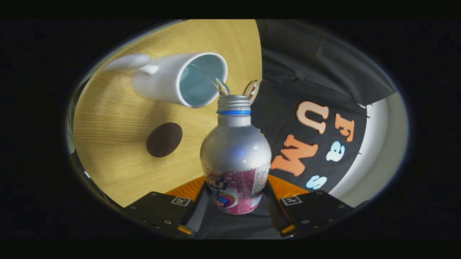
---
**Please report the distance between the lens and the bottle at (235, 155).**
Approximately 8.3 cm.

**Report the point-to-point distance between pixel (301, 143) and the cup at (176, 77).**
Approximately 89.4 cm.

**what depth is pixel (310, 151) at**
Approximately 74.2 cm.

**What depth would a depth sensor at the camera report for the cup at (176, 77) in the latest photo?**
Approximately 8.1 cm.

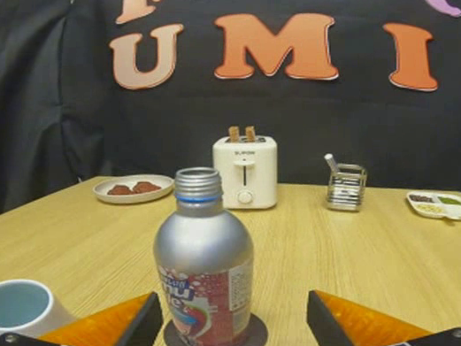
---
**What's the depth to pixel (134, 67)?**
Approximately 94.4 cm.

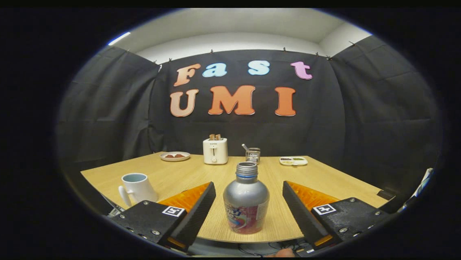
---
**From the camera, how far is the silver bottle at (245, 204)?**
Approximately 15.6 cm.

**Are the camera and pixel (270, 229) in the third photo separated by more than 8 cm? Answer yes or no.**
Yes.

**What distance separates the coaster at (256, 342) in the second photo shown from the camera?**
Approximately 21.6 cm.

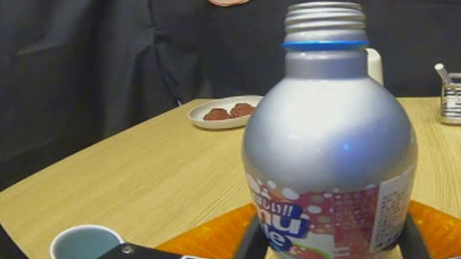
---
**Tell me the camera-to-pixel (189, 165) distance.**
Approximately 46.9 cm.

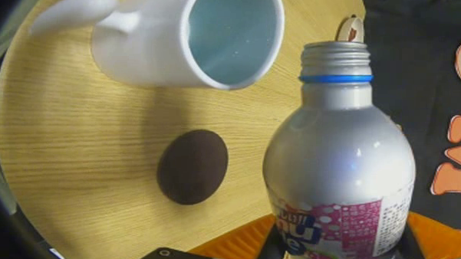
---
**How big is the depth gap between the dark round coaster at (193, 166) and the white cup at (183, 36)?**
Approximately 15.7 cm.

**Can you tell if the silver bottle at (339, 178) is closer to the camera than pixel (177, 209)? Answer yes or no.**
Yes.

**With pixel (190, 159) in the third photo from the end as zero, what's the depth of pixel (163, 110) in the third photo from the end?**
Approximately 33.1 cm.

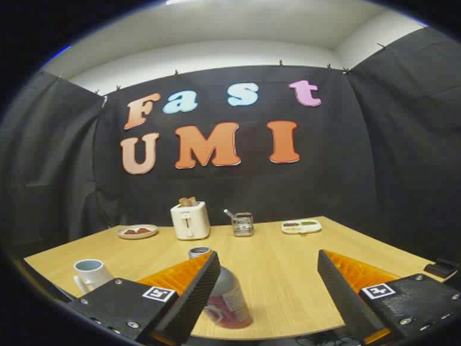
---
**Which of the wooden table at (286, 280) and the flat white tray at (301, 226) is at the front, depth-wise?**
The wooden table.

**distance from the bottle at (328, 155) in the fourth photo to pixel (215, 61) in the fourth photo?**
Approximately 97.0 cm.

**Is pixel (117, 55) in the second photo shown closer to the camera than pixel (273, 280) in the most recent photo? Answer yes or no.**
No.

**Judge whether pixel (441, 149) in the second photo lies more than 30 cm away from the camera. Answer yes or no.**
Yes.

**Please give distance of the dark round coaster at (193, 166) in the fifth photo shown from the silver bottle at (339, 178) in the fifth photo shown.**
Approximately 19.7 cm.

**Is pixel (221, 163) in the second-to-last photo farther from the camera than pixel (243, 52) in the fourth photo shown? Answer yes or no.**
No.

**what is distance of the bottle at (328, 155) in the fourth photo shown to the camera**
Approximately 8.4 cm.

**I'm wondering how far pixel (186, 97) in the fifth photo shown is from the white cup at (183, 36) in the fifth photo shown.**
Approximately 13.2 cm.

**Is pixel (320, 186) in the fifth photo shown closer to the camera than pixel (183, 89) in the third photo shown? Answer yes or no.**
Yes.

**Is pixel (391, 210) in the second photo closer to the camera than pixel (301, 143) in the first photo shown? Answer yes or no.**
Yes.

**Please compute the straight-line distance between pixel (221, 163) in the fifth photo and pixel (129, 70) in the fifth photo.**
Approximately 18.6 cm.

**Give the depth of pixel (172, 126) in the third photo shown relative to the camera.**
Approximately 111.2 cm.

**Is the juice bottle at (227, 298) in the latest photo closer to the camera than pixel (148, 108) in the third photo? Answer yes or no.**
Yes.

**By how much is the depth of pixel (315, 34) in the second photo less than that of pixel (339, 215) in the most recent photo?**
14.5 cm.

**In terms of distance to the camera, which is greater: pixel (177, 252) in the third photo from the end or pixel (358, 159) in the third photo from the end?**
Pixel (177, 252) in the third photo from the end.

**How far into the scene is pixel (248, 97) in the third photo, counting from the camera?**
Approximately 97.4 cm.

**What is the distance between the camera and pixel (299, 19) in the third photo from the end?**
Approximately 9.0 cm.

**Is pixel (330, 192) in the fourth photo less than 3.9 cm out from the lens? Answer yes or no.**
No.

